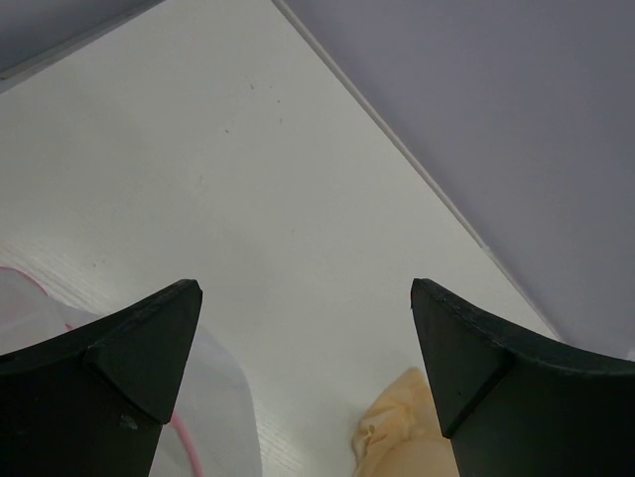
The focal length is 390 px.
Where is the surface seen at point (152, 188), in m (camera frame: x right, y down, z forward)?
(-0.163, -0.054, 0.374)

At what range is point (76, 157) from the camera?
34.3cm

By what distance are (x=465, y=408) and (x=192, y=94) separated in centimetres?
42.3

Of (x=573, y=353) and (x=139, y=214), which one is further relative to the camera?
(x=139, y=214)

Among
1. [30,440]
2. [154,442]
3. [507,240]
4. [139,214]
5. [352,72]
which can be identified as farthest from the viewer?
[507,240]

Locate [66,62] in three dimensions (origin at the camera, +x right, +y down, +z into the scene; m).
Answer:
(-0.235, -0.169, 0.357)

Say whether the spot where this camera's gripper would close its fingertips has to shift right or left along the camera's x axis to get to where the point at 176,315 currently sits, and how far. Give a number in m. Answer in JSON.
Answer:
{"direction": "left", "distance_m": 0.041}

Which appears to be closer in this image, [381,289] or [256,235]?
[256,235]

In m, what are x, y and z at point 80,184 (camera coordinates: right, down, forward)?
(-0.212, -0.053, 0.340)

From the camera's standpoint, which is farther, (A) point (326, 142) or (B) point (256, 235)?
(A) point (326, 142)

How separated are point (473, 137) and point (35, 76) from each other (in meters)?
0.522

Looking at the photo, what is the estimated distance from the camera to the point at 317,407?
0.421 meters

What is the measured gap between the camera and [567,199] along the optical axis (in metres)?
0.553

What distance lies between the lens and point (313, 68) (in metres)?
0.537

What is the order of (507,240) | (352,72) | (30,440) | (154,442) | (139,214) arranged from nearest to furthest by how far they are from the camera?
(30,440), (154,442), (139,214), (352,72), (507,240)

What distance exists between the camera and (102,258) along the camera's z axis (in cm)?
33.7

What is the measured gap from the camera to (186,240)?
0.382m

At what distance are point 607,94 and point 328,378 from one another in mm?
450

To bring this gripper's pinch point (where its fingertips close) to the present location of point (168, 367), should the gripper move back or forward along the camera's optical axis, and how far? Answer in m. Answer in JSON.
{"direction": "back", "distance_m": 0.030}

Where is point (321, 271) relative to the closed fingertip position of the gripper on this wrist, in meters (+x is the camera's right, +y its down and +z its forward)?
(0.008, 0.017, 0.317)

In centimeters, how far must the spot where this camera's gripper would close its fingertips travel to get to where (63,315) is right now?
26.1

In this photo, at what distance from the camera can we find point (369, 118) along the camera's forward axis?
0.581 m

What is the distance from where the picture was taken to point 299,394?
41.3cm

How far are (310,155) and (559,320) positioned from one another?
59.2 cm

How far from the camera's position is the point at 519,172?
1.840 feet

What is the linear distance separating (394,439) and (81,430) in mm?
456

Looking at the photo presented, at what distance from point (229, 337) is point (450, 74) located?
429mm
